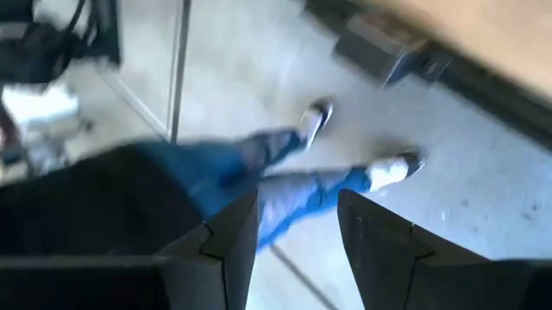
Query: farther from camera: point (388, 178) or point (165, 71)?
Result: point (165, 71)
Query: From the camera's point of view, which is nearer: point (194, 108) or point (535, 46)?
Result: point (535, 46)
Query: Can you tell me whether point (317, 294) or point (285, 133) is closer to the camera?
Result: point (285, 133)
